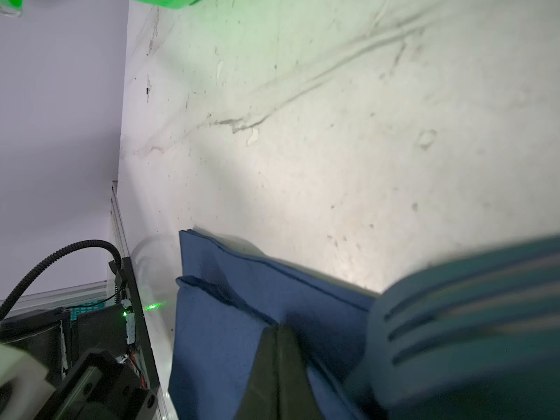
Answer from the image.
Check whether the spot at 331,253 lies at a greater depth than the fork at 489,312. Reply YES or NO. YES.
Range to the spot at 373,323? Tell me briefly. 6.9cm, roughly.
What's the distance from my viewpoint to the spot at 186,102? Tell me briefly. 17.9cm or so.
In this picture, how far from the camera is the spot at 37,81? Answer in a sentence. It's about 36.0cm away.
